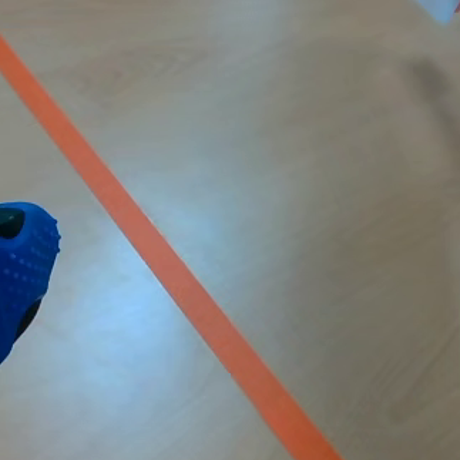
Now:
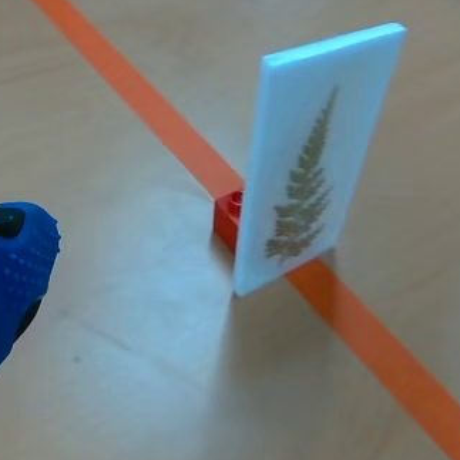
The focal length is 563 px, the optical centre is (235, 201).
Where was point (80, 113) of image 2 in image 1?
[15, 145]
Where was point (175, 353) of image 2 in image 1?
[64, 321]
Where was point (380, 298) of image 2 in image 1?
[223, 289]
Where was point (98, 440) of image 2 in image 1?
[2, 376]
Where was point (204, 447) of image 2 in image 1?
[76, 384]
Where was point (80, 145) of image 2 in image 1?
[12, 170]
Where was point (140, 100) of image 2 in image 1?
[63, 136]
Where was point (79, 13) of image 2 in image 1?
[23, 65]
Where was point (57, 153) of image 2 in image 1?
out of view
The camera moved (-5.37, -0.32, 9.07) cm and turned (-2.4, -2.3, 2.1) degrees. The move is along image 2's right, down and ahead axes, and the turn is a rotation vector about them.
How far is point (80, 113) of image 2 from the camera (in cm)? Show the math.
Same point in image 1: (15, 145)
Lens distortion: small
Corrected for the turn = (15, 145) rotated by (2.4, 2.3, -2.1) degrees = (37, 130)
Disparity in x = 37 - 80 = -43 px
Pixels from centre = 37 - 235 = -198 px
Depth = (focal length × move right - pixels from centre × move ahead) / disparity = (563 × (-5.37) - (-198) × 9.07) / (-43) = (-3023.31 - (-1795.86)) / (-43) = -1227.45 / (-43) = 28.5 cm
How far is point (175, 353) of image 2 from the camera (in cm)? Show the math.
Same point in image 1: (64, 321)
Lens distortion: small
Corrected for the turn = (64, 321) rotated by (2.4, 2.3, -2.1) degrees = (94, 301)
Disparity in x = 94 - 175 = -81 px
Pixels from centre = 94 - 235 = -141 px
Depth = (focal length × move right - pixels from centre × move ahead) / disparity = (563 × (-5.37) - (-141) × 9.07) / (-81) = (-3023.31 - (-1278.87)) / (-81) = -1744.44 / (-81) = 21.5 cm
